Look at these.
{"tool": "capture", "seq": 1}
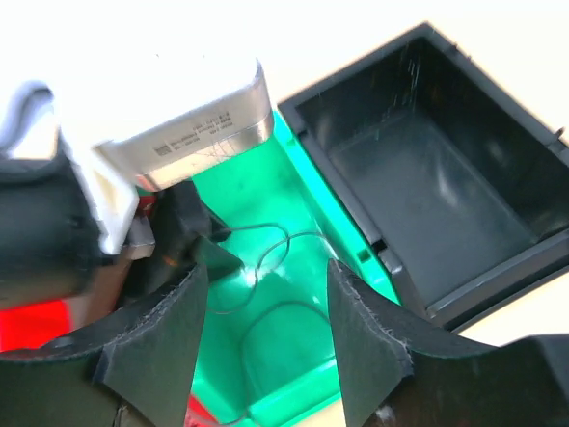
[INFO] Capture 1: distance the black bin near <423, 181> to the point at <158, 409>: 0.258 meters
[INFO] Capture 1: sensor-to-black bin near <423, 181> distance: 0.295 meters
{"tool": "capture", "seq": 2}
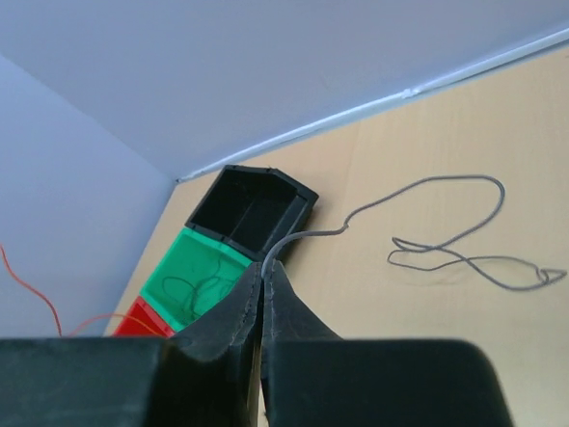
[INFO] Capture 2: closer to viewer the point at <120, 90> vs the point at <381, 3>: The point at <381, 3>
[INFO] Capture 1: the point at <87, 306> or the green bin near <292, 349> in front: The point at <87, 306>
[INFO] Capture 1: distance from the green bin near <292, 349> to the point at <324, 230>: 0.088 meters
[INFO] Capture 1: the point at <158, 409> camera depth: 0.087 meters
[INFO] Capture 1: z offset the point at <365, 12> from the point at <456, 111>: 0.101 meters
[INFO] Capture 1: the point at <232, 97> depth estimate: 0.092 meters
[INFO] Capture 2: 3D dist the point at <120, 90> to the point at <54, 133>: 0.180 meters
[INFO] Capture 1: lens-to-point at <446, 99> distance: 0.284 meters
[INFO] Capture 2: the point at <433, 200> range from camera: 0.420 meters
